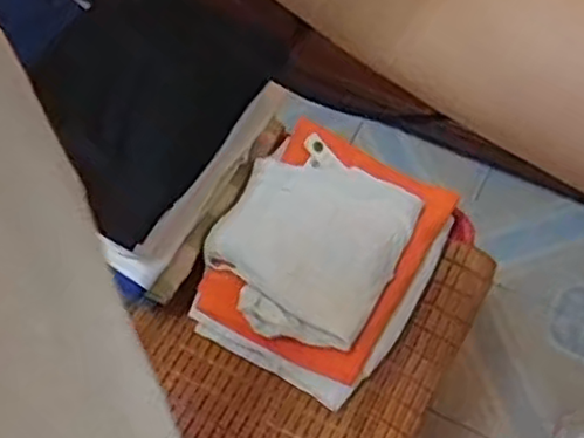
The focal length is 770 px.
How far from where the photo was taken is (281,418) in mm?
916

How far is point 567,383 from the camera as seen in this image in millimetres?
1482

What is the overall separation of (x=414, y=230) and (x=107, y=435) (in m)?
0.480

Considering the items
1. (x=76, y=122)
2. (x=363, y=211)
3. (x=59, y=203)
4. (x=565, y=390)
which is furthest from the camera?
(x=565, y=390)

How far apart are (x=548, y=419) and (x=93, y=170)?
1.023 metres

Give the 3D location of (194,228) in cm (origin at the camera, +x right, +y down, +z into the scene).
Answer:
(-11.9, 1.2, 94.0)

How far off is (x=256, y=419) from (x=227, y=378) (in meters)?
0.066

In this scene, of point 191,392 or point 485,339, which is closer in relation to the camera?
point 191,392

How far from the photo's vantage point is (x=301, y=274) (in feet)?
3.064

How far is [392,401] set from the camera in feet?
3.064

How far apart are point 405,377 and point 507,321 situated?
0.645 meters

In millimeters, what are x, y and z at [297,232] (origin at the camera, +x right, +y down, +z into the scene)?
(7, 17, 951)

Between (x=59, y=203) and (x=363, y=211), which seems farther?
(x=363, y=211)

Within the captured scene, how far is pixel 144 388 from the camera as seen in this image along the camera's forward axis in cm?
61.0

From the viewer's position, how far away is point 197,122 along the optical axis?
3.003ft

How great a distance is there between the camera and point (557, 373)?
149.2 centimetres

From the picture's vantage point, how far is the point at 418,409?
942 millimetres

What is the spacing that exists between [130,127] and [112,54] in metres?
0.085

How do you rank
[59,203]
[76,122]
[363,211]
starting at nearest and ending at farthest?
[59,203]
[76,122]
[363,211]

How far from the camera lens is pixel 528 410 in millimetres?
1476

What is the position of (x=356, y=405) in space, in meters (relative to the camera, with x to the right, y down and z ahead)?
(0.077, 0.223, 0.918)

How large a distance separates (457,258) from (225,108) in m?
0.366

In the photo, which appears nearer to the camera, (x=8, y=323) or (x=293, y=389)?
(x=8, y=323)
